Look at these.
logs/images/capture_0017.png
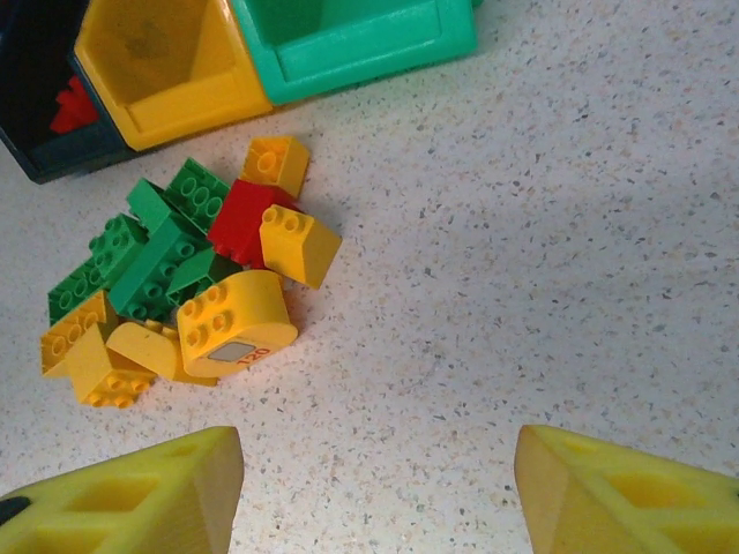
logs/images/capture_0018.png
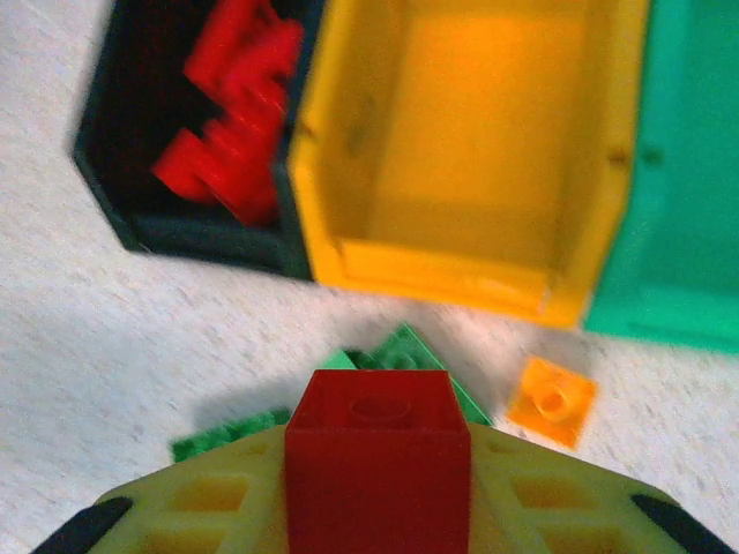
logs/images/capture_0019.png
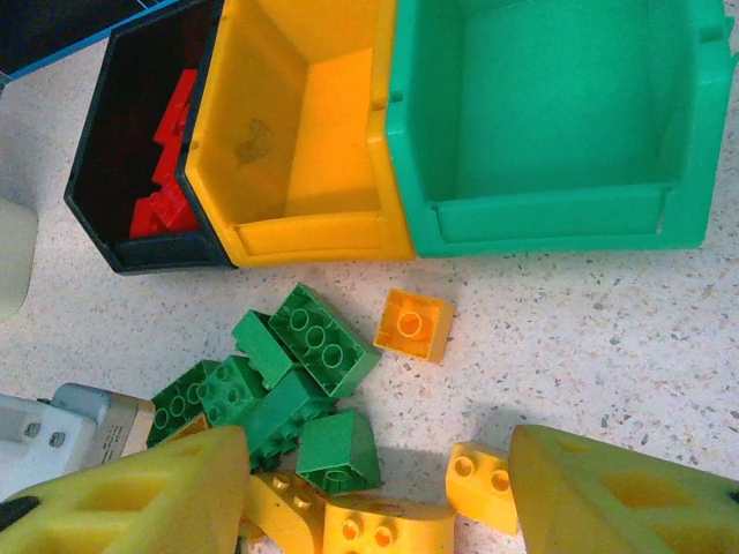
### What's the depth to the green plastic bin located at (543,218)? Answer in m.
0.195

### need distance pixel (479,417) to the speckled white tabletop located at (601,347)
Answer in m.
0.066

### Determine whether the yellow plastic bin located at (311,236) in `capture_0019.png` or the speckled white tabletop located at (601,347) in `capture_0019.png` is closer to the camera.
speckled white tabletop

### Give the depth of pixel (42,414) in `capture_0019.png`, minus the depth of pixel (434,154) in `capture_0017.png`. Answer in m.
-0.065

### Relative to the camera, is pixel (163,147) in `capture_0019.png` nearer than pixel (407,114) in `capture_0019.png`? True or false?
False

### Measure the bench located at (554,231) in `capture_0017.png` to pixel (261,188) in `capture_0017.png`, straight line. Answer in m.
0.150

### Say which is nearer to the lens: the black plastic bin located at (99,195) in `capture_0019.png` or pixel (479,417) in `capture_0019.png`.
pixel (479,417) in `capture_0019.png`

